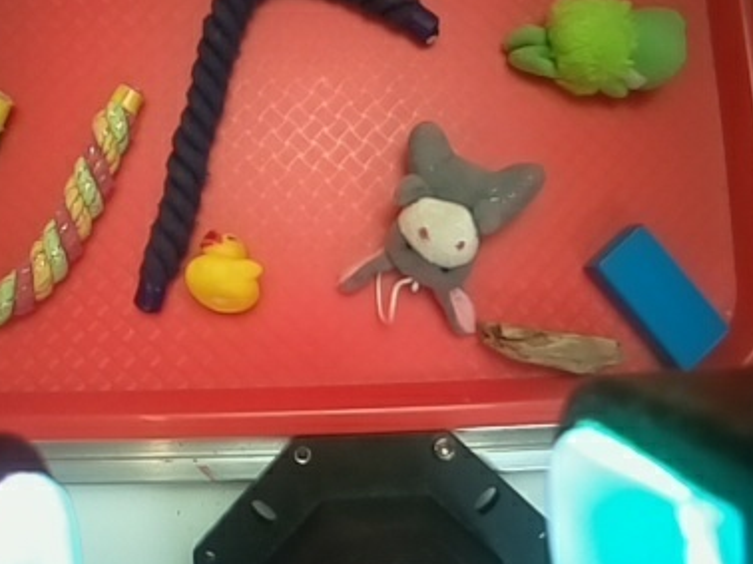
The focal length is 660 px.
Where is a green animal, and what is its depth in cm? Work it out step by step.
Location: (598, 44)
Edge pixels: (507, 39), (686, 50)
Size in the image = √((686 − 507)² + (50 − 39)²) = 179 px
True size ≈ 8.0 cm
Depth = focal length × true size ÷ size in the image = 660 × 8.0 ÷ 179 = 29.5 cm
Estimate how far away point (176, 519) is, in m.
0.287
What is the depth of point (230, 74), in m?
0.301
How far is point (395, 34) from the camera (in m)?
0.305
